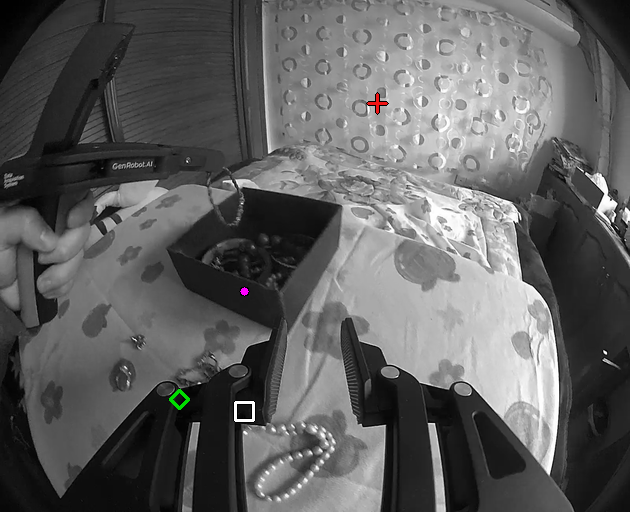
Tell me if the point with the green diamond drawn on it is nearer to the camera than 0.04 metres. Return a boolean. False
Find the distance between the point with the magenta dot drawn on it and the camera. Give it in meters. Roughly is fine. 0.18 metres.
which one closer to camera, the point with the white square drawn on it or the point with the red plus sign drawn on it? The point with the white square drawn on it.
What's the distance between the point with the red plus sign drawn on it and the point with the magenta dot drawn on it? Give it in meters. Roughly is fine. 1.96 metres.
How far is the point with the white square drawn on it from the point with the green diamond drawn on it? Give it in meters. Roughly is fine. 0.02 metres.
